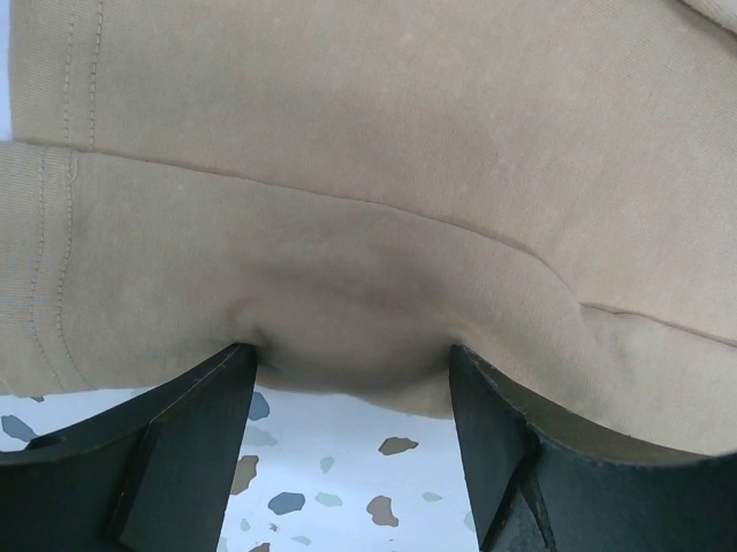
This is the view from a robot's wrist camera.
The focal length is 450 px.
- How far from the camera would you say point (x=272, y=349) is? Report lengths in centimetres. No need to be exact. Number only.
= 15
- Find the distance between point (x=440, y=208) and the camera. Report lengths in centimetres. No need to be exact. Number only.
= 14
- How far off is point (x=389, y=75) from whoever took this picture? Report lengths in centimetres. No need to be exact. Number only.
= 13
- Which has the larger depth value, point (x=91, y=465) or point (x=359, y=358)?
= point (x=359, y=358)
